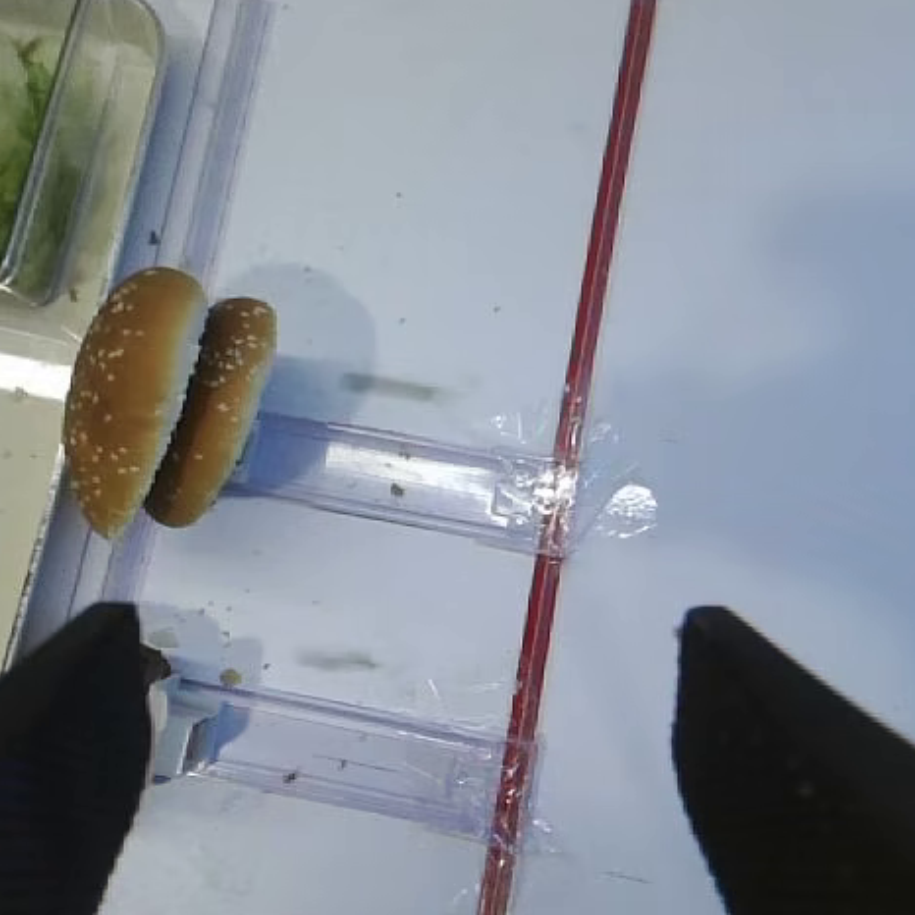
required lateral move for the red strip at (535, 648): Right.
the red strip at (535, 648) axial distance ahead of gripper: 0.215m.
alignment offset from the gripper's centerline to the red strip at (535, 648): Right: 0.050m; down: 0.148m.
